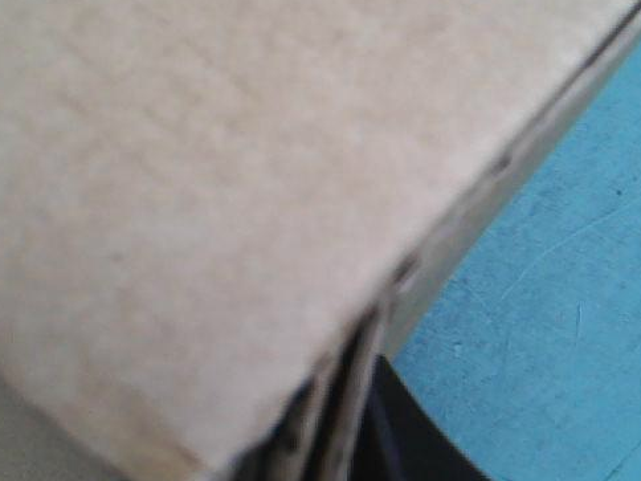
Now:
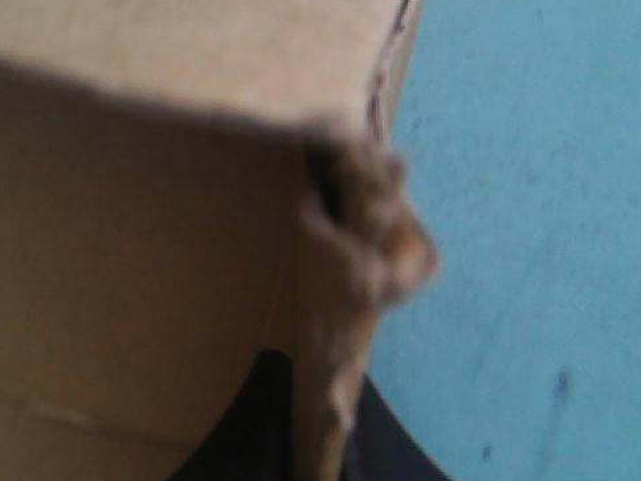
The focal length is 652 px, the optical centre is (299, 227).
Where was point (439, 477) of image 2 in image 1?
on the gripper
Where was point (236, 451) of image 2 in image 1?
on the gripper
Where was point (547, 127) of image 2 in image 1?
out of view
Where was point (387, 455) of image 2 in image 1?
on the gripper
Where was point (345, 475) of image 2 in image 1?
on the gripper
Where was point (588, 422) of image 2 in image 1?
out of view
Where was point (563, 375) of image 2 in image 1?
out of view
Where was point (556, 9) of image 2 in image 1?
out of view
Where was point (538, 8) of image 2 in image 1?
out of view
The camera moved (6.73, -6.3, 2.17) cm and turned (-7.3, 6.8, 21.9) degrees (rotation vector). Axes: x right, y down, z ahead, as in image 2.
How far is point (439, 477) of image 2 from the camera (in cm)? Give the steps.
In image 1: it moves with the camera, so can't triangulate
Depth by eye ~ 7.9 cm
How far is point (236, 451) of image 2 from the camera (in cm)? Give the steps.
In image 1: it moves with the camera, so can't triangulate
Depth by eye ~ 8.4 cm
